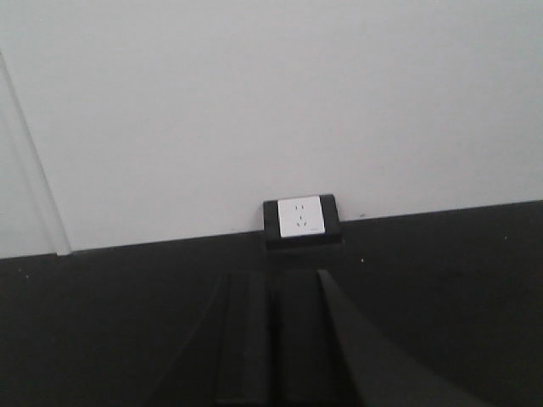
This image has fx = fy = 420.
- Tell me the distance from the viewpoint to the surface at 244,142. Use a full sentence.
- From where the picture was taken, the surface at 244,142 is about 80.7cm away.
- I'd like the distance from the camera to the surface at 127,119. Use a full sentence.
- From the look of it, the surface at 127,119 is 79.1cm from the camera.
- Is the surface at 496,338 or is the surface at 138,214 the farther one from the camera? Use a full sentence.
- Given the surface at 496,338 and the surface at 138,214, the farther one from the lens is the surface at 138,214.
